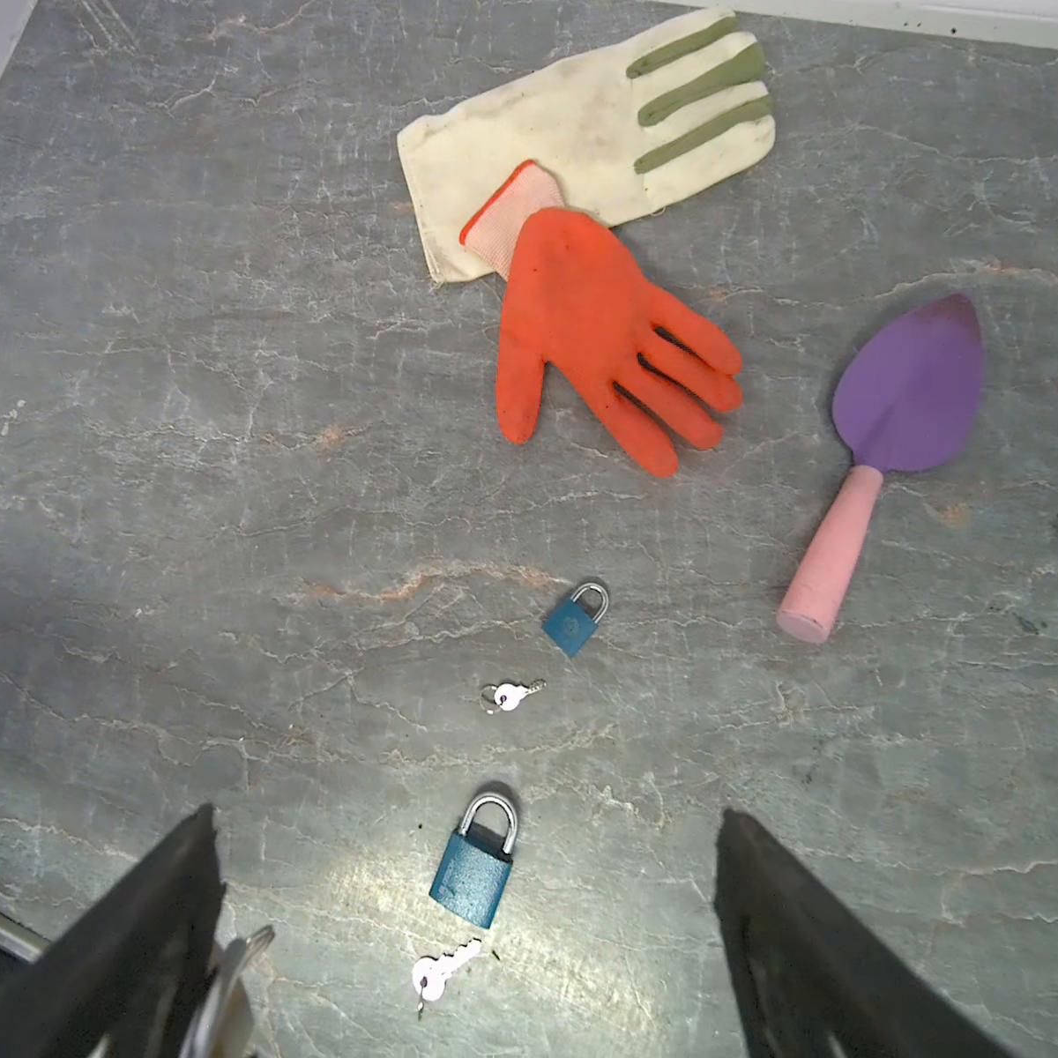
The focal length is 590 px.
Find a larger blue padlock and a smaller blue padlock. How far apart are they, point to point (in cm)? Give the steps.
Larger blue padlock: at (476, 875), depth ≈ 32.9 cm
Smaller blue padlock: at (573, 622), depth ≈ 34.9 cm
Gap across the image ≈ 14.0 cm
Depth gap = 34.9 - 32.9 = 2.0 cm
Total distance = √(gap across the image² + depth gap²) = √(14.0² + 2.0²) = 14.1 cm
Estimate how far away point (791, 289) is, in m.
0.380
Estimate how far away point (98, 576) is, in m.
0.418
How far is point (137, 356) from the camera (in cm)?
44.9
